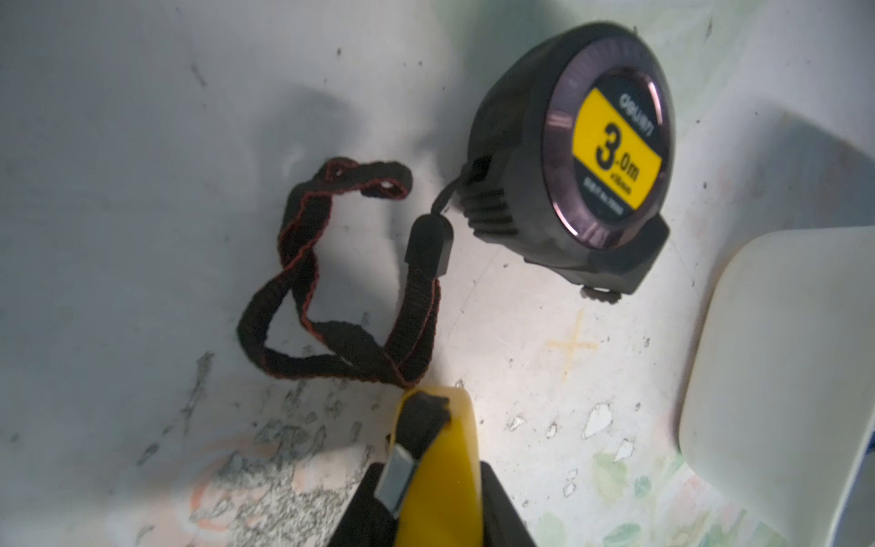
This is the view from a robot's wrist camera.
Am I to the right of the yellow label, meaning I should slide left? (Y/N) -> N
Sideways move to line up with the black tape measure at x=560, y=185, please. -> The lateral move that lines the hand up with the black tape measure at x=560, y=185 is 0.03 m to the right.
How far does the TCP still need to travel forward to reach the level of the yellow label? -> The forward offset of the yellow label from the gripper's fingertips along the approach axis is 0.02 m.
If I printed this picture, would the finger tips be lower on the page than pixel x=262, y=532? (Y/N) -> N.
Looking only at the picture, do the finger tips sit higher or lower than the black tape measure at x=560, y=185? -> In the picture, the finger tips appear lower than the black tape measure at x=560, y=185.
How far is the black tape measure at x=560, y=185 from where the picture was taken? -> In camera coordinates, the black tape measure at x=560, y=185 has a depth of 0.07 m.
